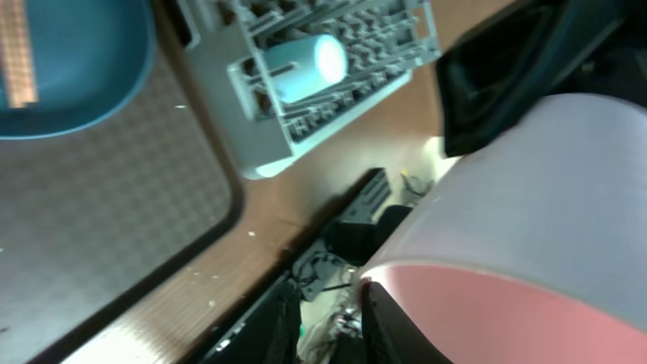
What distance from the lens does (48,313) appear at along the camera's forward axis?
0.863 feet

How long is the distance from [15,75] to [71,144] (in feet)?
0.199

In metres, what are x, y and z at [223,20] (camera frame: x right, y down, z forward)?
(-0.101, -0.161, 0.324)

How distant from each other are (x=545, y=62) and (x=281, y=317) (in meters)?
0.110

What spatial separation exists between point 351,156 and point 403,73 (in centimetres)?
24.7

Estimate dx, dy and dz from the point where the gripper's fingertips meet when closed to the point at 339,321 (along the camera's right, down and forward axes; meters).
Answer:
(0.022, 0.191, 0.437)

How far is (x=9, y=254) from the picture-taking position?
0.247 meters

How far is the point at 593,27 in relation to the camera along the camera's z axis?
0.108 metres

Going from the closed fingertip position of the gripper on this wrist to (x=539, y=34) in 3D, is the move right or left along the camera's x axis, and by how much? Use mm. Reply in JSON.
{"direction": "right", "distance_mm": 70}

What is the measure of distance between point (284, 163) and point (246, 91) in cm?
11.0

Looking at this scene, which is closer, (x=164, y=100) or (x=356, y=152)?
(x=164, y=100)

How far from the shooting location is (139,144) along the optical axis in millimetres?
321

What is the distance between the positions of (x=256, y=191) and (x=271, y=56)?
6.83 inches

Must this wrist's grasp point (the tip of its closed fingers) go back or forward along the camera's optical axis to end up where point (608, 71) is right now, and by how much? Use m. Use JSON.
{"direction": "forward", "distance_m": 0.030}

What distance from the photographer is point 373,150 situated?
65.8 cm

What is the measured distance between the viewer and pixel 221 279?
15.26 inches

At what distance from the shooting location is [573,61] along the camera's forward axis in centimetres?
10.8

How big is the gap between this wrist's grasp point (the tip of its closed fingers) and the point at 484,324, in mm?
70

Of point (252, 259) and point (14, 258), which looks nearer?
point (14, 258)

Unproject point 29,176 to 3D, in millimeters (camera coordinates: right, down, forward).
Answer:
(-235, -5, 258)

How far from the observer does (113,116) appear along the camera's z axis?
0.305 m

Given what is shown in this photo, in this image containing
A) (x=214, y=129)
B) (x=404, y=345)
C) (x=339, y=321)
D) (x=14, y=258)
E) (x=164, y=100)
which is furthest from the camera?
(x=339, y=321)

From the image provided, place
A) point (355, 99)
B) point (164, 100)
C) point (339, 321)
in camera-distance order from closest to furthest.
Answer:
point (164, 100) < point (339, 321) < point (355, 99)

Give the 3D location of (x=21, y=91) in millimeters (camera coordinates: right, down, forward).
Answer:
(-231, -69, 247)

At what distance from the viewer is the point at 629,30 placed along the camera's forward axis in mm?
126

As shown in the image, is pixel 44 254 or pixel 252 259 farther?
pixel 252 259

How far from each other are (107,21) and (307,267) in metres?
0.355
